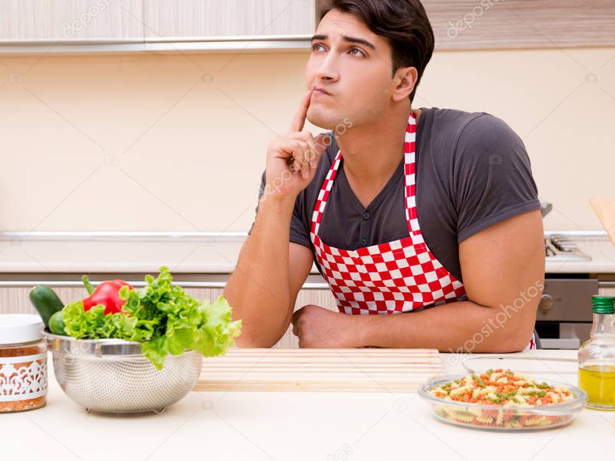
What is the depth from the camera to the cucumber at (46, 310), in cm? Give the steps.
Edge pixels: (29, 292), (49, 330)
Physical size parallel to the image plane ≈ 6.1 cm
Size in the image = √((49 - 29)² + (330 - 292)²) = 43 px
Focal length ≈ 1780 px
Distance from the camera = focal length · physical size / size in the image = 1780 · 6.1 / 43 = 252.5 cm
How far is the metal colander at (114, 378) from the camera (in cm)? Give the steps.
Edge pixels: (47, 349), (202, 363)
Physical size parallel to the image plane ≈ 21.7 cm
Size in the image = √((202 - 47)² + (363 - 349)²) = 156 px
Distance from the camera = focal length · physical size / size in the image = 1780 · 21.7 / 156 = 247.6 cm
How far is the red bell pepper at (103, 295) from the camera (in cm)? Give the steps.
Edge pixels: (82, 301), (124, 301)
Physical size parallel to the image plane ≈ 6.0 cm
Size in the image = 124 - 82 = 42 px
Distance from the camera = focal length · physical size / size in the image = 1780 · 6.0 / 42 = 254.3 cm
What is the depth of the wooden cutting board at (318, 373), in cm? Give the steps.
Edge pixels: (201, 370), (444, 370)
Physical size parallel to the image plane ≈ 37.3 cm
Size in the image = 444 - 201 = 243 px
Distance from the camera = focal length · physical size / size in the image = 1780 · 37.3 / 243 = 273.2 cm
